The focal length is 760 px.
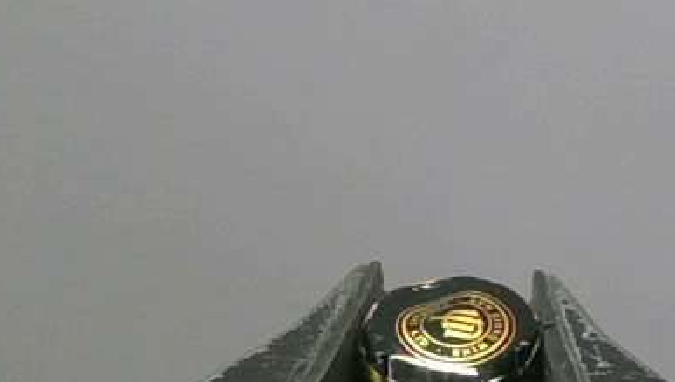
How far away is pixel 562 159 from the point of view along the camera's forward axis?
53.4 centimetres

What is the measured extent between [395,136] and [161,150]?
0.505 feet

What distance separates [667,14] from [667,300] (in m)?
0.254

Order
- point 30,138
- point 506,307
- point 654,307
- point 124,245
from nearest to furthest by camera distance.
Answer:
1. point 506,307
2. point 30,138
3. point 124,245
4. point 654,307

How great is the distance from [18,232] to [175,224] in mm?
101

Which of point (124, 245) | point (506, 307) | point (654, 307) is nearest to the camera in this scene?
point (506, 307)

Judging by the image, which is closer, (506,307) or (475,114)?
(506,307)

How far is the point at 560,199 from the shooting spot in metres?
0.552

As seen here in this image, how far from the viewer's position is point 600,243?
0.571 meters

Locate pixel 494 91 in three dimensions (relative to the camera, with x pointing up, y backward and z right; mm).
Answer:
(68, -508, 108)

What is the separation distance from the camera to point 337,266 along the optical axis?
1.894ft

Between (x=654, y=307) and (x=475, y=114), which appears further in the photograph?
(x=654, y=307)

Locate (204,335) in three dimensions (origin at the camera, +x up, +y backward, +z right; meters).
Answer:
(-0.110, -0.603, -0.097)

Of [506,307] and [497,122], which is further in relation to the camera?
[497,122]

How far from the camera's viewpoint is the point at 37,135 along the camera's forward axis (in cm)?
52.4

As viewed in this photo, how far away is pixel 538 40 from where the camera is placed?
490 mm

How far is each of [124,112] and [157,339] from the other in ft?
0.600

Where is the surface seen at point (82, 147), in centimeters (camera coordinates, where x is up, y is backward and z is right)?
(2.8, -52.8, -15.9)

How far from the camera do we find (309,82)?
0.505 metres

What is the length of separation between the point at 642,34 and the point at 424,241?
219 millimetres

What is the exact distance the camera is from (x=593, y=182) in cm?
54.5

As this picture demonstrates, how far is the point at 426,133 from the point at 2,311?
32.5 centimetres

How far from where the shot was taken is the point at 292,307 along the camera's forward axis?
59.4 cm
